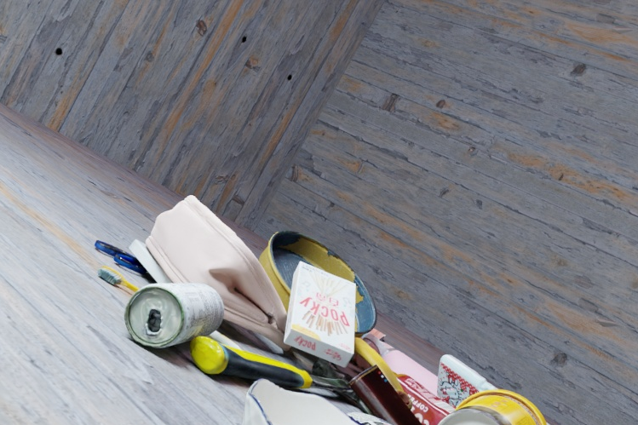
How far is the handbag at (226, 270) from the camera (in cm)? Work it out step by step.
Opposite edges: (153, 225), (288, 346)
True size: about 23.8 cm
Apparent size = sqrt((288 - 153)^2 + (346 - 225)^2) = 181 px
Focal length: about 780 px
Depth = focal length * true size / apparent size = 780 * 23.8 / 181 = 102.6 cm
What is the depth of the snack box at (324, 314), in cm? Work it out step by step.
Opposite edges: (319, 268), (319, 358)
True size: about 11.5 cm
Apparent size = 358 - 268 = 90 px
Depth = focal length * true size / apparent size = 780 * 11.5 / 90 = 99.7 cm
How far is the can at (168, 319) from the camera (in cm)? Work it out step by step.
Opposite edges: (124, 316), (224, 311)
True size: about 9.6 cm
Apparent size = sqrt((224 - 124)^2 + (316 - 311)^2) = 100 px
Depth = focal length * true size / apparent size = 780 * 9.6 / 100 = 74.9 cm
